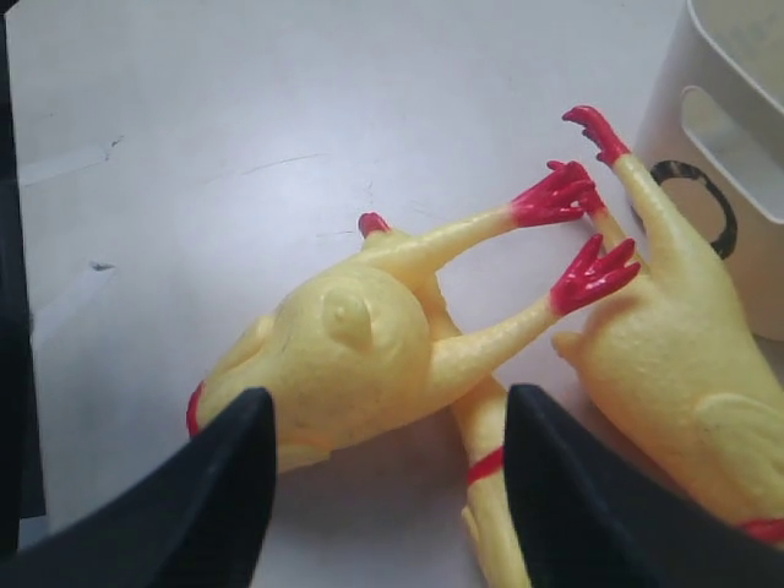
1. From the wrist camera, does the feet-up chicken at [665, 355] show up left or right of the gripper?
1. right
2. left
1.
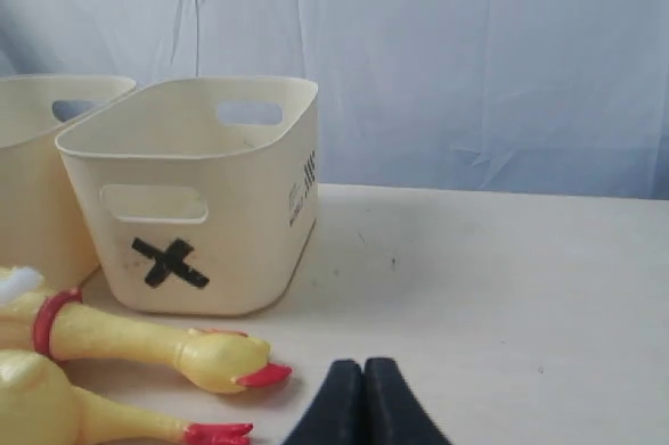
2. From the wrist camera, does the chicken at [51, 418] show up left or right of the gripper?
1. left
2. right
1.
